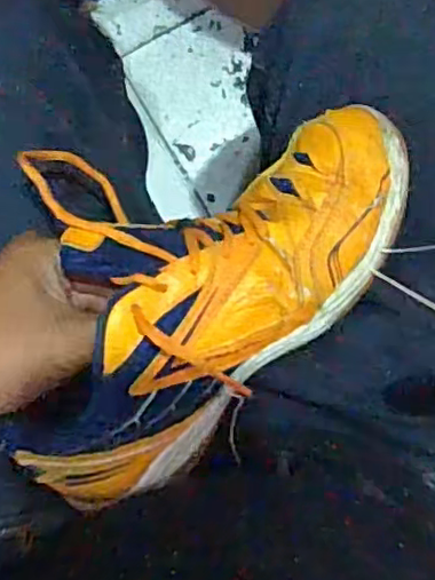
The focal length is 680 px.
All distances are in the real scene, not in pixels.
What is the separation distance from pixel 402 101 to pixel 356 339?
0.901 feet

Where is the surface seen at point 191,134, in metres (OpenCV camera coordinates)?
(-0.033, -0.202, 0.859)

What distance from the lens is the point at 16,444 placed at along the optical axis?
380 mm

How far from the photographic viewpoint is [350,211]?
0.34 metres

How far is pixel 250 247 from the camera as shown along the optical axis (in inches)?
13.88

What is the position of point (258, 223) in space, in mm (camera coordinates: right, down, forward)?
(22, -36, 359)

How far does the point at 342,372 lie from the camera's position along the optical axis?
433mm

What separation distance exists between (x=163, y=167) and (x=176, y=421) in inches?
21.82

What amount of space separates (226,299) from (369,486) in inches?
6.40

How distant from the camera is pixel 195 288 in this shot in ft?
1.12

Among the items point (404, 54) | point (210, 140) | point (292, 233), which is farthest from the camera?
point (210, 140)

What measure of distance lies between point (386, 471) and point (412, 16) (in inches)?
14.79

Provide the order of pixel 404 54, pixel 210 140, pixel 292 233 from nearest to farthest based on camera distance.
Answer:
1. pixel 292 233
2. pixel 404 54
3. pixel 210 140

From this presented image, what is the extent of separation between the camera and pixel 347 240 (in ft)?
1.12

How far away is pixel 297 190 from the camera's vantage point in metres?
0.35

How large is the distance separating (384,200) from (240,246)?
7.7cm

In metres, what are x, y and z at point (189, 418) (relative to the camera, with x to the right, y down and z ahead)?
(-0.014, 0.064, 0.372)

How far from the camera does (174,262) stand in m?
0.34

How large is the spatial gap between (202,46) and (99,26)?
0.438ft

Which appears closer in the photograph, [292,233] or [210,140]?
[292,233]

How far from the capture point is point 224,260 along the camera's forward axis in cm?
34.8

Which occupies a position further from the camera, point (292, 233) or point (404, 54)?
point (404, 54)
